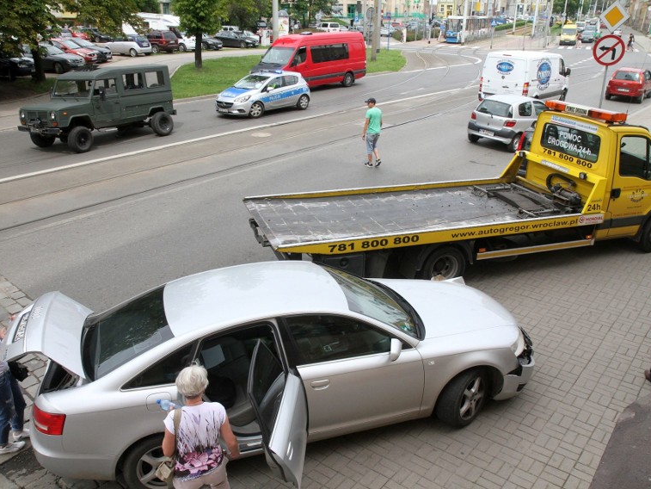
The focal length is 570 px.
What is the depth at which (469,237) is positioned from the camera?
24.3ft

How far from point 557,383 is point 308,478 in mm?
2852

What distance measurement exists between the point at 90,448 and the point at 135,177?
32.0 ft

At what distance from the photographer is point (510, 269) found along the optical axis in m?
8.57

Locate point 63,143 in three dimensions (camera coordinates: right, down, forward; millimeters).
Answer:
(-7628, -2939, 16259)

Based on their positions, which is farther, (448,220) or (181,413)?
(448,220)

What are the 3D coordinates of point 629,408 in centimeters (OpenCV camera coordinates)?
(284, 153, 539)

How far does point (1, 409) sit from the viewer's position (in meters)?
4.47

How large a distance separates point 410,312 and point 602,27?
7.94 m

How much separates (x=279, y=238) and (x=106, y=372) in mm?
3129

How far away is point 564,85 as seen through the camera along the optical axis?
23.6m

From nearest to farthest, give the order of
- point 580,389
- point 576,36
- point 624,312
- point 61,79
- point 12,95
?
point 580,389
point 624,312
point 61,79
point 12,95
point 576,36

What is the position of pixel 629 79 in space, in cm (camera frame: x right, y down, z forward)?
(1364, -741, 2587)

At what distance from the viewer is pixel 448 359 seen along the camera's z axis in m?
4.71

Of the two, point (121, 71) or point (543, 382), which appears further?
point (121, 71)

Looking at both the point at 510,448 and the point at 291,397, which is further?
the point at 510,448

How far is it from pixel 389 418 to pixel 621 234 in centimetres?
591

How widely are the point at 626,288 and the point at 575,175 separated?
5.79 feet

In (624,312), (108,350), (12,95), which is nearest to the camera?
(108,350)

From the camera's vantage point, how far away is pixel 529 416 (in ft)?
17.3

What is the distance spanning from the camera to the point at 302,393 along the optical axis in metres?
3.83

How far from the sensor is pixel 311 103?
23.8 m

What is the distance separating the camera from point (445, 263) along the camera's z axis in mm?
7689
